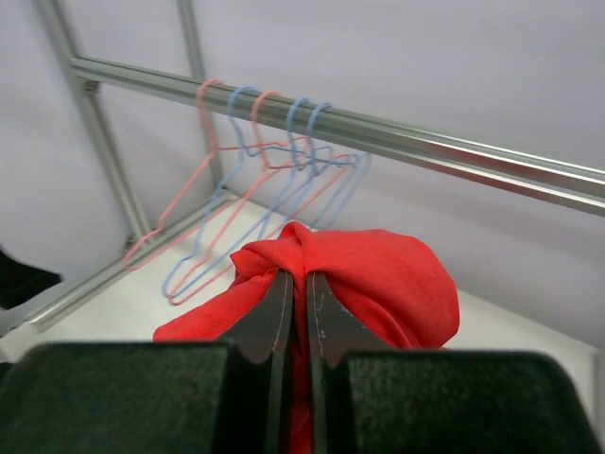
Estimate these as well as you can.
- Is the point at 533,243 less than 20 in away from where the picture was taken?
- No.
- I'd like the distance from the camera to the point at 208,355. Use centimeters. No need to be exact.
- 3 cm.
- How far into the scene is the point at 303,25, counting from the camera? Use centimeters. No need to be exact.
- 78 cm.
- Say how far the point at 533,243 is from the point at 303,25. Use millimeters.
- 653 mm.
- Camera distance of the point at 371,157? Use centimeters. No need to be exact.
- 85 cm.
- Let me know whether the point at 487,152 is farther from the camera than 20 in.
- No.
